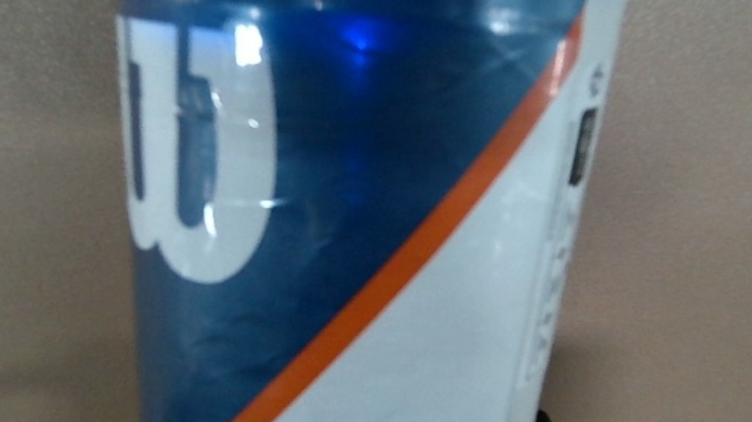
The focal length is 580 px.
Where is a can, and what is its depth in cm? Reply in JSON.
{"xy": [355, 195], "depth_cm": 7.4}
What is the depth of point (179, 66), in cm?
7.6
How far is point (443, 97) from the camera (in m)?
0.07
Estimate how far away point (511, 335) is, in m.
0.09
